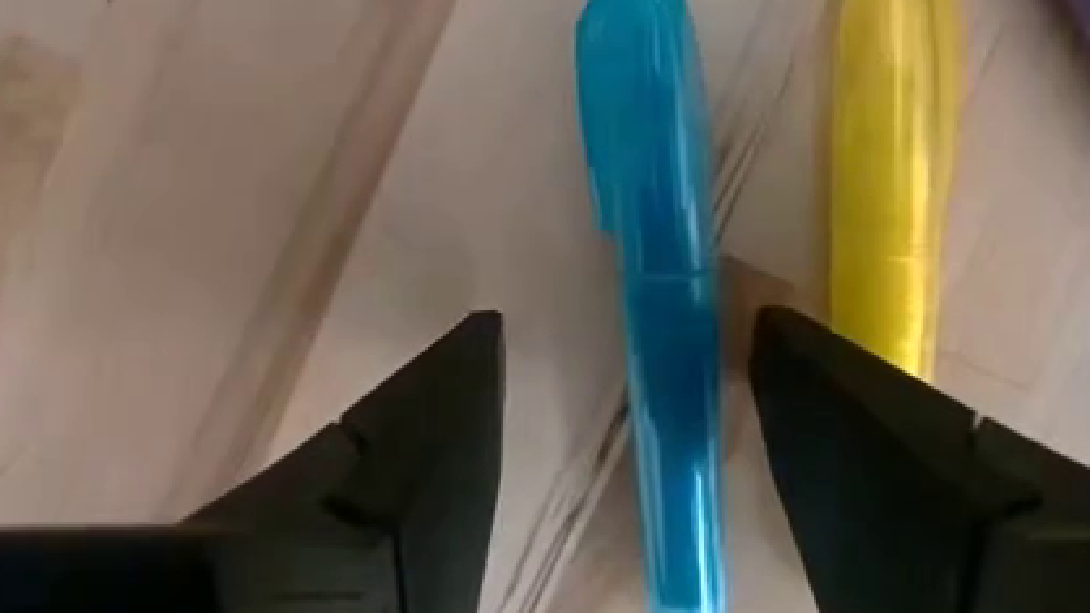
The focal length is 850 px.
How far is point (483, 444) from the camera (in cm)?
8.9
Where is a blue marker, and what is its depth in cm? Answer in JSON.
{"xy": [634, 53], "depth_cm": 9.9}
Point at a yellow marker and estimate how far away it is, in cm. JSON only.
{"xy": [900, 14], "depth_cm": 9.6}
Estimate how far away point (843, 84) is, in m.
0.101
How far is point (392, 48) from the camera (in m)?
0.110
